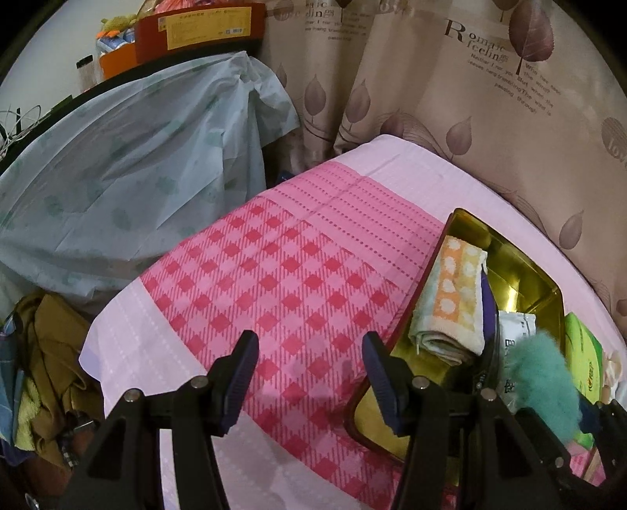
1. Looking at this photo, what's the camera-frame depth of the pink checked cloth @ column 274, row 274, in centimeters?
Estimated at 20.6 centimeters.
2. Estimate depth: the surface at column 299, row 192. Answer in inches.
10.9 inches from the camera.
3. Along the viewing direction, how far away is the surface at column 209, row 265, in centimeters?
The depth is 20.5 centimeters.
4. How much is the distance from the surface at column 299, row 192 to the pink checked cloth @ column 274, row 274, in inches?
It comes to 4.8 inches.
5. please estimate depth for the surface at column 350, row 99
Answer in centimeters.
Close to 36.5 centimeters.
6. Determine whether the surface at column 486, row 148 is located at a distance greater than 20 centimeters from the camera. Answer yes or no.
Yes.
